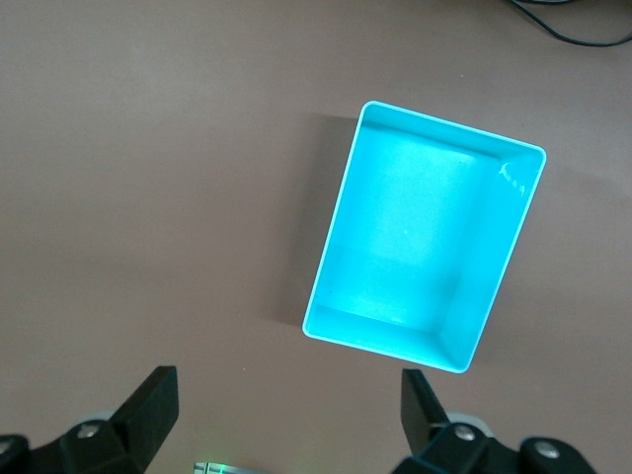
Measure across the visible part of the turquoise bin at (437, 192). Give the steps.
Real span ≈ 25.2 cm
Edges: (333, 216), (507, 264)
Apparent span = √((507 − 333)² + (264 − 216)²) = 180 px
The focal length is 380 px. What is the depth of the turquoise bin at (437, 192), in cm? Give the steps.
Depth = focal length × real span ÷ apparent span = 380 × 25.2 ÷ 180 = 53.2 cm
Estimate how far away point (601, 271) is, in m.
0.604
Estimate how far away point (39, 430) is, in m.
0.676
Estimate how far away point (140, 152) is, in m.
0.578
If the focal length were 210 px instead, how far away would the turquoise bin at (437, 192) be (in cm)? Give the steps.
Depth = focal length × real span ÷ apparent span = 210 × 25.2 ÷ 180 = 29.4 cm
